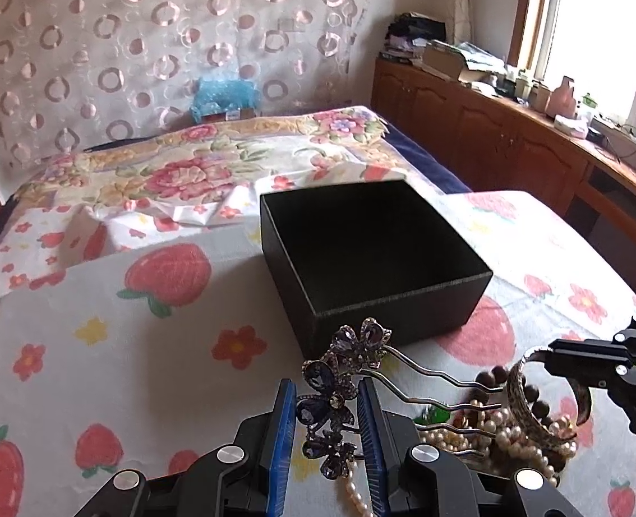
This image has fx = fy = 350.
Prompt: How much extra distance from the camera does pixel x=363, y=215 have compared with pixel x=519, y=462?
Response: 15.2 cm

Prompt: How much extra distance from the camera does pixel x=412, y=70 have compared with pixel x=563, y=331?
Response: 150.1 cm

Prompt: How much extra distance from the camera does pixel x=339, y=50 have compared with pixel x=395, y=376?
Response: 163.9 cm

Prompt: How far is pixel x=347, y=124 from me, looking through this camera?
Response: 132.5 cm

Prompt: How much distance lies between pixel x=563, y=331 and pixel x=347, y=124, point to point?
Response: 124.1 cm

